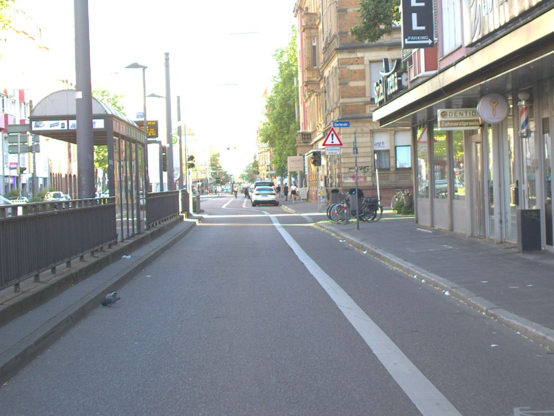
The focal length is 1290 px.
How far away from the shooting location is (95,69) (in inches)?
895

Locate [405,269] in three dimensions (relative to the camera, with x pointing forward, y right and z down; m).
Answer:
(23.17, 2.31, 1.09)

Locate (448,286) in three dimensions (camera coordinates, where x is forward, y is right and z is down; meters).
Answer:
(18.46, 2.45, 1.11)

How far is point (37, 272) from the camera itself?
587 inches

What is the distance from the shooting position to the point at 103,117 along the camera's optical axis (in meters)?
25.1

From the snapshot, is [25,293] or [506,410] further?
[25,293]

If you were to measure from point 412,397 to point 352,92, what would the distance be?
59744 millimetres

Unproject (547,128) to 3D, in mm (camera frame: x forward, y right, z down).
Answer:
(22790, 4752, -1384)

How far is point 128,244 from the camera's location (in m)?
25.3

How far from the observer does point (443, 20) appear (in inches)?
1317

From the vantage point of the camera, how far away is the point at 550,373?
10262mm

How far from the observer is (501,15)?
20901mm

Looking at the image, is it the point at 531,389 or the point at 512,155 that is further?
the point at 512,155

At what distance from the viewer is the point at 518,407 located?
8.82m

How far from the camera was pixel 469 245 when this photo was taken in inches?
1060

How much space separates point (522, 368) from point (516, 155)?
1584 cm

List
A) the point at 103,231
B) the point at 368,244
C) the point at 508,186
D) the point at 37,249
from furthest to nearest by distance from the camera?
1. the point at 368,244
2. the point at 508,186
3. the point at 103,231
4. the point at 37,249

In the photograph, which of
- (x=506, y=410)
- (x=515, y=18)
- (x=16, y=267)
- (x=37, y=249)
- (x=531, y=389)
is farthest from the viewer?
(x=515, y=18)

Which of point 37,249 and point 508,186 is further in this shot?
point 508,186

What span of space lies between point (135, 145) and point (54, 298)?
42.4 ft

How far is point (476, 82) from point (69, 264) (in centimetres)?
1001

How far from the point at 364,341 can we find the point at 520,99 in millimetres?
13207

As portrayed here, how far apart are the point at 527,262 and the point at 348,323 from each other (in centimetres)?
809
